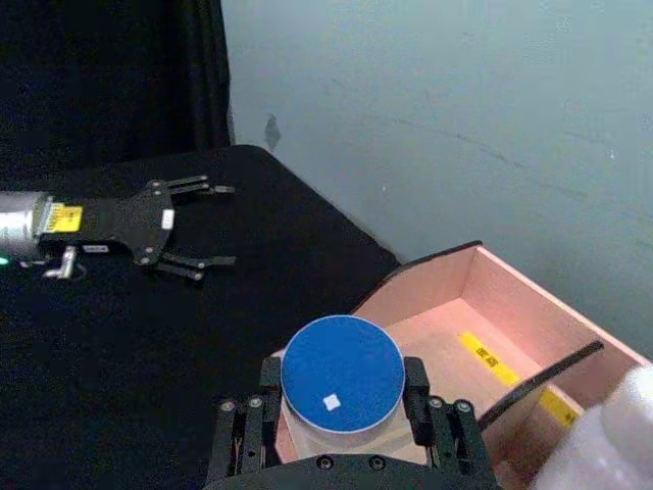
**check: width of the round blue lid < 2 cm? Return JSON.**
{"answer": false}

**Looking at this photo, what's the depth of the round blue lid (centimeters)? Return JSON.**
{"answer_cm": 14.9}

